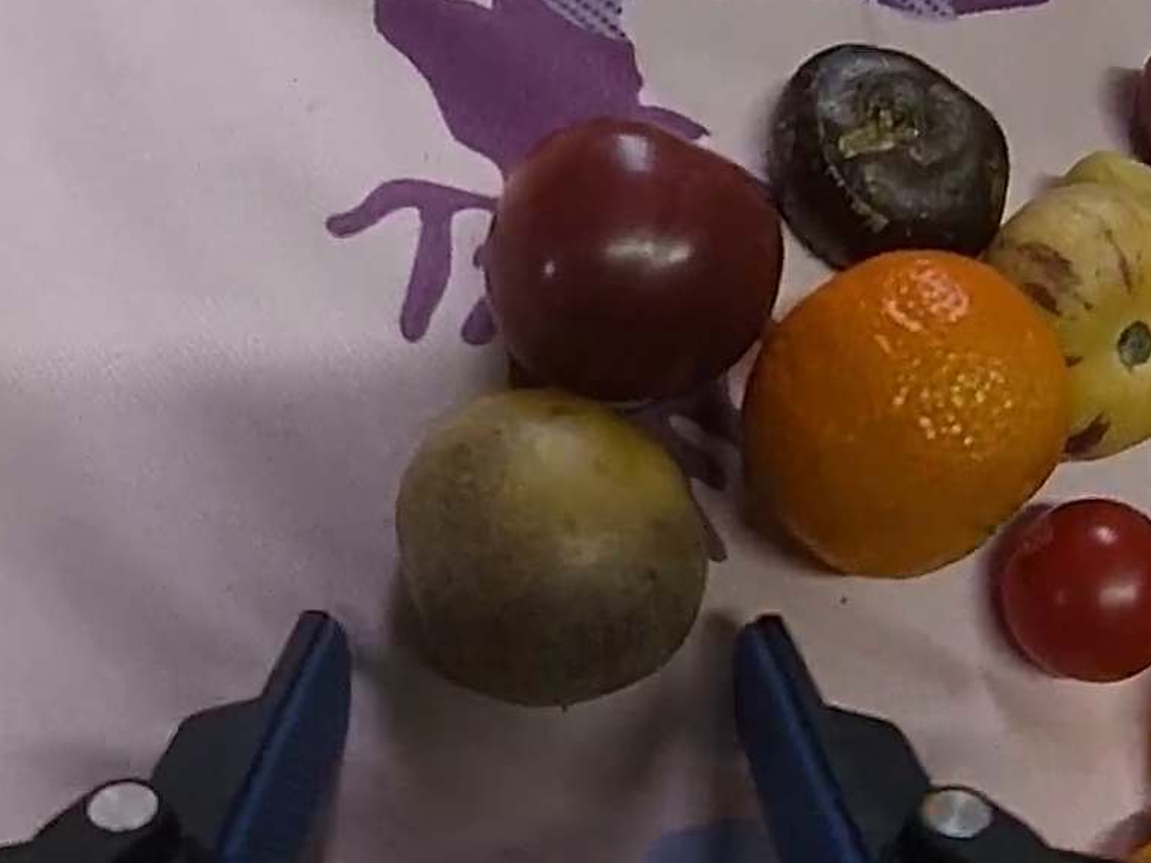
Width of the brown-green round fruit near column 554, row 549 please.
I'd put it at 4.0 cm.
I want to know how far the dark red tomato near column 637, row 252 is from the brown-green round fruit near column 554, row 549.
I get 3.8 cm.
